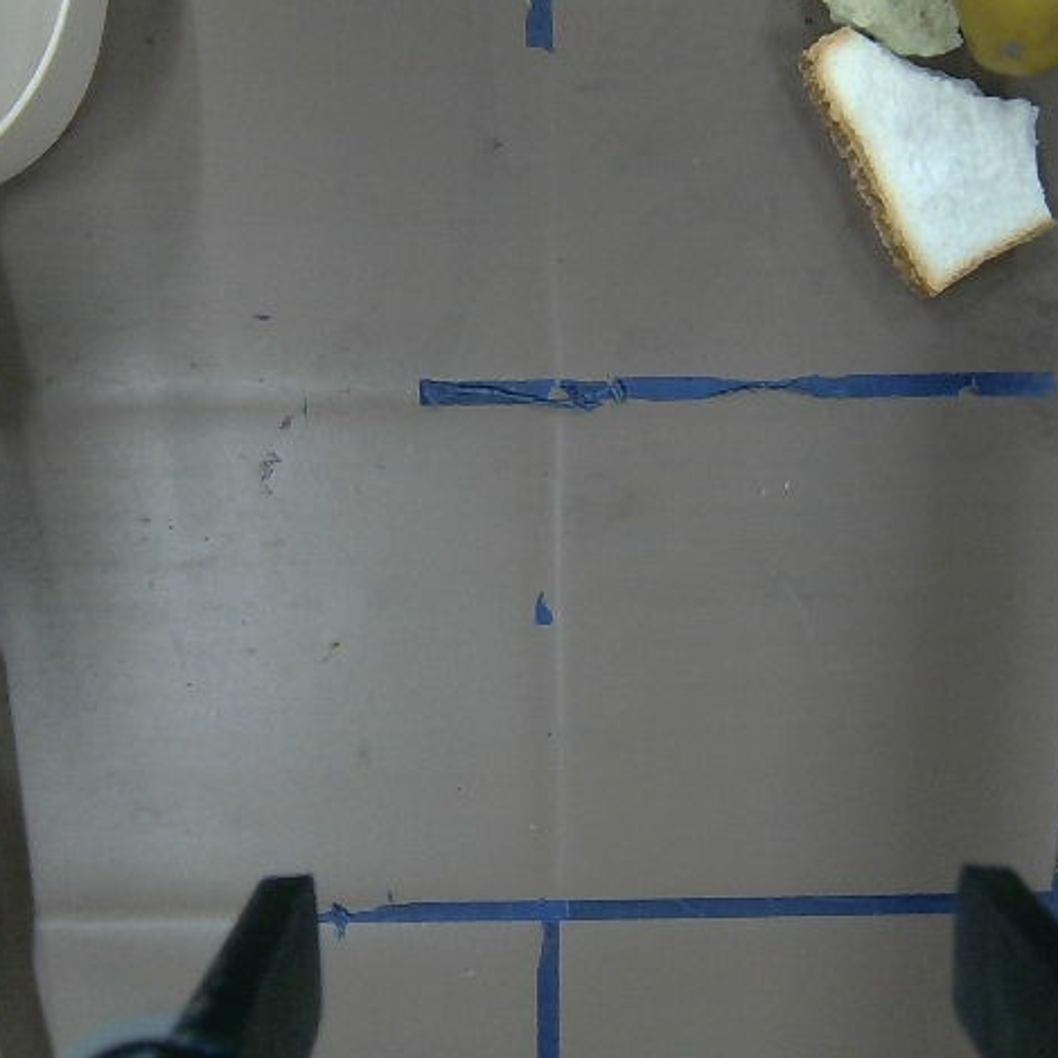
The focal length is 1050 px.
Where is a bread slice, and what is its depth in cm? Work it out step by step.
Pixel: (937, 150)
Opposite edges: (854, 177), (1014, 99)
Size in pixels = sqrt((1014 - 854)^2 + (177 - 99)^2) = 178 px
Actual size ≈ 6.7 cm
Distance = focal length * actual size / size in pixels = 1050 * 6.7 / 178 = 39.5 cm
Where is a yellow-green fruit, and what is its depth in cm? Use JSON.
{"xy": [1027, 21], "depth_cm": 36.6}
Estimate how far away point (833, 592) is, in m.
0.458
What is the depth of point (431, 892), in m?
0.484
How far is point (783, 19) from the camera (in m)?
0.415
